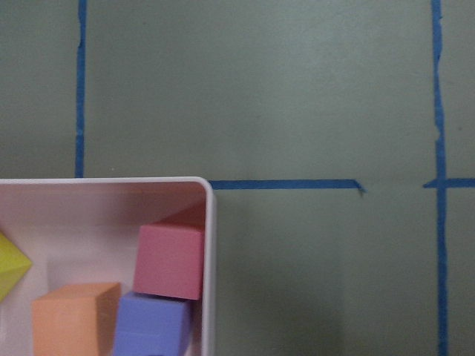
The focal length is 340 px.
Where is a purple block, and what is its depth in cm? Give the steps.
Position in the image: (154, 324)
Edge pixels: (117, 323), (190, 331)
Size in pixels = √((190 - 117)² + (331 - 323)²) = 73 px
Actual size ≈ 6.8 cm
Distance from the camera = focal length · actual size / size in pixels = 340 · 6.8 / 73 = 31.7 cm
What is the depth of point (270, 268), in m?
0.369
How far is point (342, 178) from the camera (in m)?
0.370
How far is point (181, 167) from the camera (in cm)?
38.2
